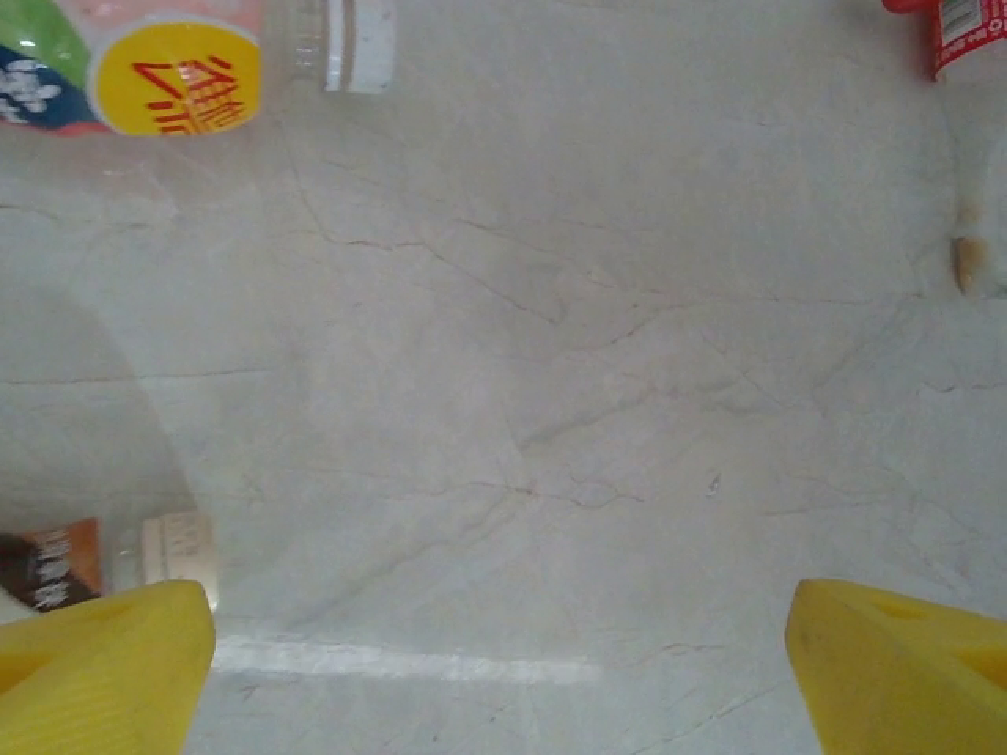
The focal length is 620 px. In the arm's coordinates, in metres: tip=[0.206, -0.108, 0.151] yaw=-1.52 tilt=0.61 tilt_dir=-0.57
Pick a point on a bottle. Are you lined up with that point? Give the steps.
Bottle: pixel (57, 567)
Where the gripper would land if lowered vertically: (352, 491)
Error right in the image: about -0.081 m
Error up in the image: about -0.011 m
Image right, in the arm's axes = (cos(yaw), sin(yaw)) = (cos(-1.52), sin(-1.52)) = (0.051, -0.999)
Image up, in the arm's axes = (-sin(yaw), cos(yaw)) = (0.999, 0.051)
Move = error right * image right + error up * image up = -0.081 * (0.051, -0.999) + (-0.011) * (0.999, 0.051) = (-0.015, 0.080) m
Target = tip + move = (0.206, -0.108) + (-0.015, 0.080) = (0.191, -0.028) m
Distance to move = sqrt((-0.015)^2 + 0.080^2) = 0.081 m
Lined up (within 0.02 m)? 0.081 >= 0.02, so no
